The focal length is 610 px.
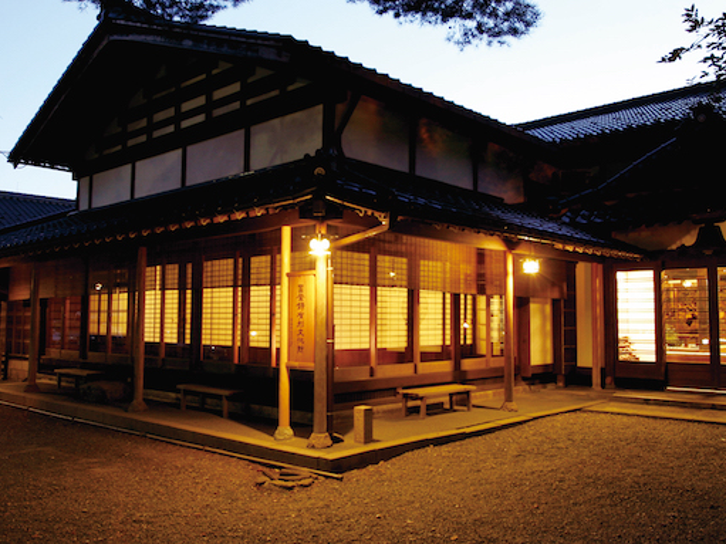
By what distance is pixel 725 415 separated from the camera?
1014cm

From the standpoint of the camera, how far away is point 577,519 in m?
5.39

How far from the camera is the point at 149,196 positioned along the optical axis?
41.6 feet

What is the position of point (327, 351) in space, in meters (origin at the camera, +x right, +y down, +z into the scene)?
(-0.43, 0.98, 7.60)

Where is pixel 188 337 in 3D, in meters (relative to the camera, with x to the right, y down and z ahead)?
(-3.27, 1.21, 11.57)

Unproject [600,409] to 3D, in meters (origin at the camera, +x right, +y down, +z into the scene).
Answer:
(4.25, 2.46, 10.87)

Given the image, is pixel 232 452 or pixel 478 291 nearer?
pixel 232 452

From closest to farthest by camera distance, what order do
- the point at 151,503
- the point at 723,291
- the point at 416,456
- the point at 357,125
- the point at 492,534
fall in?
1. the point at 492,534
2. the point at 151,503
3. the point at 416,456
4. the point at 357,125
5. the point at 723,291

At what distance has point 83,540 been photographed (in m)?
5.12

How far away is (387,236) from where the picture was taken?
944 cm

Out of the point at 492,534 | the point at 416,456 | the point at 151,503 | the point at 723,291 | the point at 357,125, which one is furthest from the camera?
the point at 723,291

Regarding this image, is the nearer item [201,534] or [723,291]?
[201,534]

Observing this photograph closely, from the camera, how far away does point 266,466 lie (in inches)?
292

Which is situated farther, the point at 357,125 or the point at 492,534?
the point at 357,125

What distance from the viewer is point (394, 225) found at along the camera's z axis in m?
7.98

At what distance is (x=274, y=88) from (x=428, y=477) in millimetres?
6698

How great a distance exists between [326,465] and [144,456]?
2.65 meters

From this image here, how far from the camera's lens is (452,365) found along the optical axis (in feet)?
37.4

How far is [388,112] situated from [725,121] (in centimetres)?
667

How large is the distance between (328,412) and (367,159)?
435 centimetres

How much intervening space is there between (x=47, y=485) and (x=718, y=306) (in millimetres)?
11650

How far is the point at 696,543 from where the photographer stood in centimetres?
477

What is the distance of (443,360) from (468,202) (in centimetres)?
295
